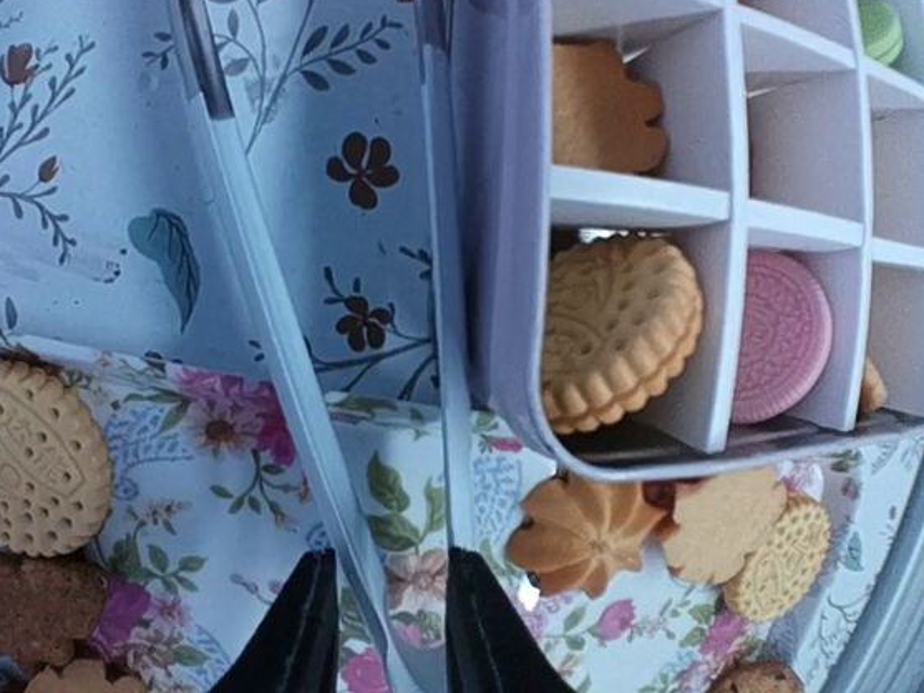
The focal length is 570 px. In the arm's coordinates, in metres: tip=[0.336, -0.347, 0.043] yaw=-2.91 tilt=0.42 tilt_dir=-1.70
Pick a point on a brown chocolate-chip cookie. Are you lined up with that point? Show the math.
Brown chocolate-chip cookie: at (20, 609)
Going straight down, the gripper lands at: (368, 495)
Offset right in the picture ≈ -0.091 m
Offset up in the picture ≈ -0.030 m
Picture right, in the arm's axes = (cos(yaw), sin(yaw)) = (cos(-2.91), sin(-2.91)) = (-0.973, -0.230)
Picture up, in the arm's axes = (-sin(yaw), cos(yaw)) = (0.230, -0.973)
Move = offset right × picture right + offset up × picture up = -0.091 × (-0.973, -0.230) + (-0.030) × (0.230, -0.973) = (0.082, 0.050) m
Goal = tip + move = (0.336, -0.347) + (0.082, 0.050) = (0.418, -0.297) m
Length of the move = √(0.082² + 0.050²) = 0.096 m
Lined up (within 0.02 m)? 0.096 ≥ 0.02, so no
